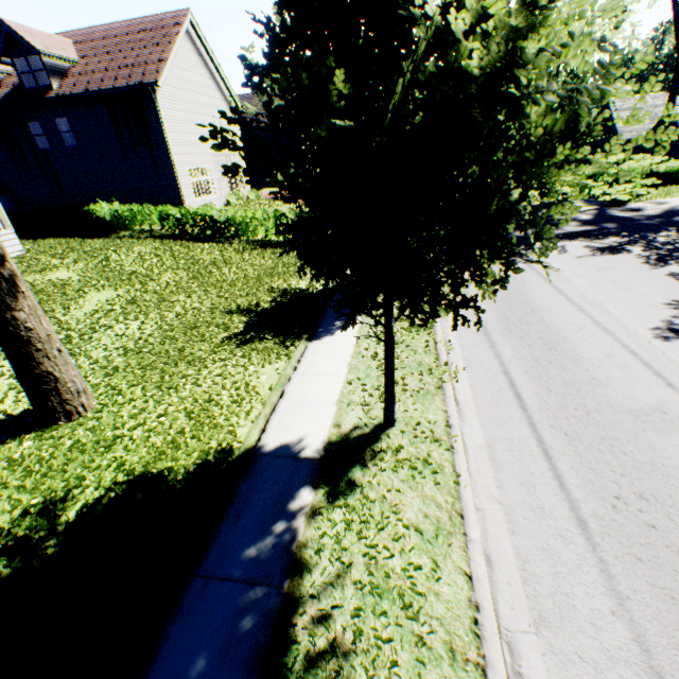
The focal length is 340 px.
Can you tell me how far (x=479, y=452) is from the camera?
5195 mm

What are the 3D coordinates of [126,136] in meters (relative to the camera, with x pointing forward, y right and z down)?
(20.05, -12.56, -12.00)

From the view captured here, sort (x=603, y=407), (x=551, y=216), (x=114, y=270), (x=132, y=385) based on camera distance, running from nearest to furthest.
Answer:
(x=603, y=407), (x=132, y=385), (x=114, y=270), (x=551, y=216)

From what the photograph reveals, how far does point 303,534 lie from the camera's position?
4.15m

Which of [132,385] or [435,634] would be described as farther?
[132,385]

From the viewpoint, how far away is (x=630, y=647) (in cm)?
309

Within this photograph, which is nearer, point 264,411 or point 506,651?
point 506,651

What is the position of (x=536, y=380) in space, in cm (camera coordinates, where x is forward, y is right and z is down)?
(662, 384, 80)

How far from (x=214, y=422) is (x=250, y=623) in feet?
10.6

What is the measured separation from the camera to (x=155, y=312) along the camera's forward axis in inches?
394

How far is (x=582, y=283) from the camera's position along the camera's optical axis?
35.2 feet

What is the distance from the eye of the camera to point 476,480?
477 cm

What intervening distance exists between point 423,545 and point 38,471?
5.60m

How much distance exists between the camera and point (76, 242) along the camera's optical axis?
1681 centimetres

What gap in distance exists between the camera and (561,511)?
4.26 metres

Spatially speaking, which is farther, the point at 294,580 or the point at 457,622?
the point at 294,580

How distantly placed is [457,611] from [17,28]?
3085 centimetres

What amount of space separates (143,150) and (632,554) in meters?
26.1

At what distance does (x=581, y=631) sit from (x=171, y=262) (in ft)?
49.9

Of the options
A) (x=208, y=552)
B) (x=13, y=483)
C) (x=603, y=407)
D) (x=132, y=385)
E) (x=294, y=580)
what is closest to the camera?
(x=294, y=580)

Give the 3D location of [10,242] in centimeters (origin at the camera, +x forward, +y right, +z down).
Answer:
(1396, -1355, -399)

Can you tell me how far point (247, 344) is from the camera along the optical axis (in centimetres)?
859

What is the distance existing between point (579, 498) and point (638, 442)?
63.6 inches
